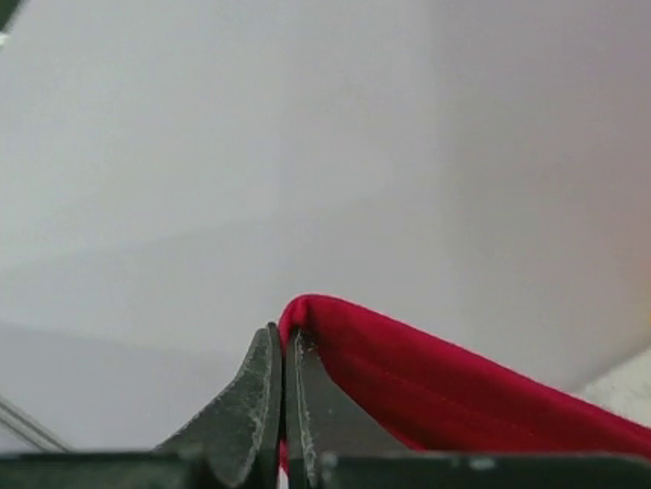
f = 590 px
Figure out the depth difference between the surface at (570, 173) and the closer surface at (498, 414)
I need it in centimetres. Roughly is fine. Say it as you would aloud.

fifty-nine centimetres

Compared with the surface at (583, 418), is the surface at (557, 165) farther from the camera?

yes

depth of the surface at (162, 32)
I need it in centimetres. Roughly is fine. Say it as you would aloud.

seventy-three centimetres

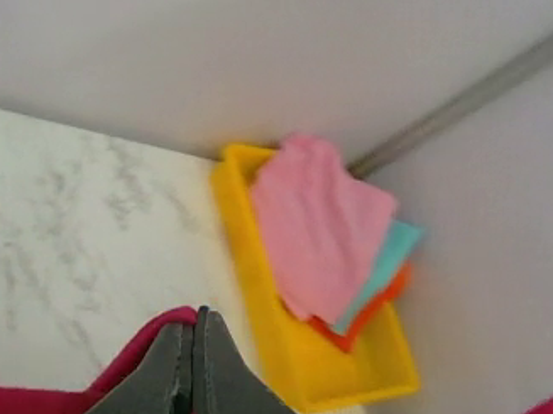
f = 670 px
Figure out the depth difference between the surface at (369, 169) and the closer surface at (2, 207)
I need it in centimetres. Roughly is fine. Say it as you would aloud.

thirty-nine centimetres

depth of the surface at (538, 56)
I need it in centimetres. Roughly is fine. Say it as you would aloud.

ninety-one centimetres

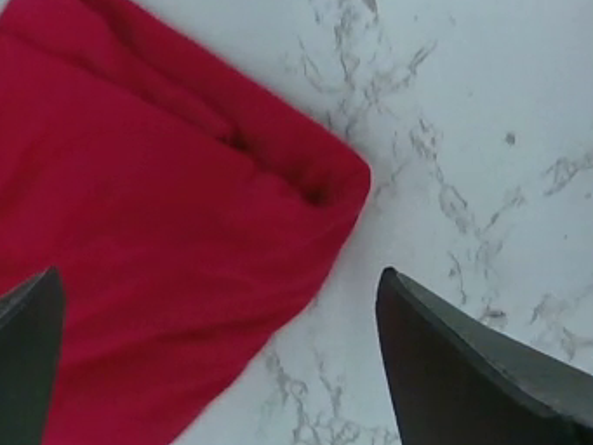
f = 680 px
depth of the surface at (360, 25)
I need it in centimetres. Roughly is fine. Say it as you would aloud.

thirty-three centimetres

